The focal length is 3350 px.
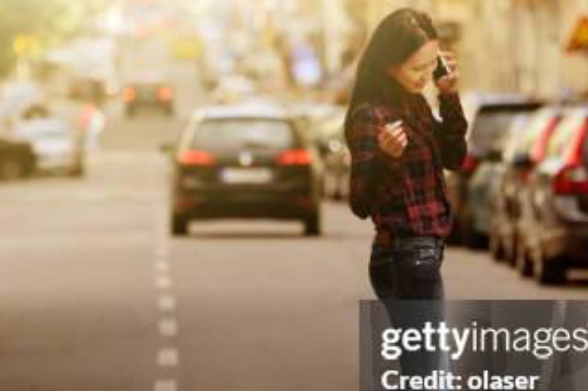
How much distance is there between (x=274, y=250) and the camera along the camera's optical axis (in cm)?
3646

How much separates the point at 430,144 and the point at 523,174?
20.1 metres

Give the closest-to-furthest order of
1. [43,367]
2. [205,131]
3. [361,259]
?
[43,367] < [361,259] < [205,131]

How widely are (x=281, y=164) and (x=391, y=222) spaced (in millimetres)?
28940

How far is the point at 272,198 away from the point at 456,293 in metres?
12.0

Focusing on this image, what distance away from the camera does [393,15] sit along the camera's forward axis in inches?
447

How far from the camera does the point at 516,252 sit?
104 feet

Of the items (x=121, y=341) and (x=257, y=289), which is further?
(x=257, y=289)

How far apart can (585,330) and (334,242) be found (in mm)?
26783

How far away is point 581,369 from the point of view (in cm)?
1180

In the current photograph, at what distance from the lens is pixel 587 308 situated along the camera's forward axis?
11892 mm

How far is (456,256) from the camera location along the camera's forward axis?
3492 cm

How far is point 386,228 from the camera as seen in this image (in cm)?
1106

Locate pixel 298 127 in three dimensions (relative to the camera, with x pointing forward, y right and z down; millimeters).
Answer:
(40795, 56, -826)

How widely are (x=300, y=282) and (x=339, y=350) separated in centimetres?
852

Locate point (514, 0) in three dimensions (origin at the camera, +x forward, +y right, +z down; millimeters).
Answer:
(79300, 5206, -4591)

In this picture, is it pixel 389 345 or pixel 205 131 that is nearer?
pixel 389 345

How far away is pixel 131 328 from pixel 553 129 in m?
8.27

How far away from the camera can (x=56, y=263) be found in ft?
111

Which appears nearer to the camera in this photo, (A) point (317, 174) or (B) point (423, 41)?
(B) point (423, 41)

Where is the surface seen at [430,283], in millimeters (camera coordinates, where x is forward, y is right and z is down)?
(10988, 448, 290)

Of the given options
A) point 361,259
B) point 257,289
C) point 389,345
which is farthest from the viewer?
point 361,259

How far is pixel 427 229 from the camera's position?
11013 mm
